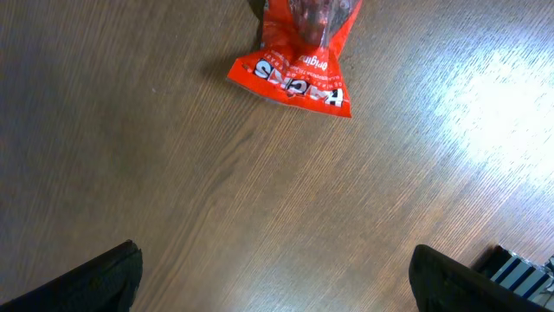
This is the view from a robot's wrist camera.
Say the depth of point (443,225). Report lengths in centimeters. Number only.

32.6

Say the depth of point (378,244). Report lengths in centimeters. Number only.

33.7

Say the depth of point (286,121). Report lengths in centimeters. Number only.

30.2

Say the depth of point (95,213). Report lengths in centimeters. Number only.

34.7

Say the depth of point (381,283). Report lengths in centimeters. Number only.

35.2

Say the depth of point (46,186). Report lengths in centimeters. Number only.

34.0

